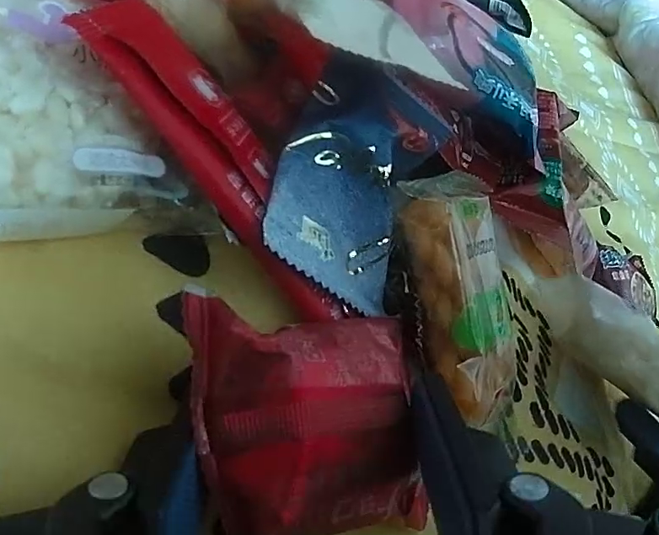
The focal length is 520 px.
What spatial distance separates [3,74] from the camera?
0.09m

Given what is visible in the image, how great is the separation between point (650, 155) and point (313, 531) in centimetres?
55.4

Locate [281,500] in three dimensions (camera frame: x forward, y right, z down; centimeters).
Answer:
(8.8, -0.9, 4.3)

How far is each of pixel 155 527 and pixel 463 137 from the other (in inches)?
6.32

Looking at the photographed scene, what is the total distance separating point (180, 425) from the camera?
0.300 ft

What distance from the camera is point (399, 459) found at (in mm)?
101

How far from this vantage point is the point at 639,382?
0.558 ft

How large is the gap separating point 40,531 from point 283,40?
13.4 cm

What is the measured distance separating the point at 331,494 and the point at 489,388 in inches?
2.48

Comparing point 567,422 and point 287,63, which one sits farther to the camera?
point 567,422

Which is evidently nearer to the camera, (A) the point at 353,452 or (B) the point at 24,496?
(B) the point at 24,496

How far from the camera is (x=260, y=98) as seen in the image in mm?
134

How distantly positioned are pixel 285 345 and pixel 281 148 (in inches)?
2.02

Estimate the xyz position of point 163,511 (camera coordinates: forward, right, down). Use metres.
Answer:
(0.069, -0.025, 0.037)

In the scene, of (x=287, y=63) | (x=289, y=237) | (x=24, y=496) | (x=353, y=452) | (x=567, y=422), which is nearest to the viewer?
(x=24, y=496)

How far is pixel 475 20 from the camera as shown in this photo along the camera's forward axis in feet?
0.59

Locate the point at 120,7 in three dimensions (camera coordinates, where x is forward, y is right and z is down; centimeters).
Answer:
(10.9, -5.1, -6.5)

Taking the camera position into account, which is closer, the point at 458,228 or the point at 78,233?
the point at 78,233

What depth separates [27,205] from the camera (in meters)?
0.09

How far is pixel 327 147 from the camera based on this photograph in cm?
12.9

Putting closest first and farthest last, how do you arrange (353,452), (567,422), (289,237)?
(353,452), (289,237), (567,422)

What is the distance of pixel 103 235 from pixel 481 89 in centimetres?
13.2

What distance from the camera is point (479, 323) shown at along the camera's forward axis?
0.14 metres
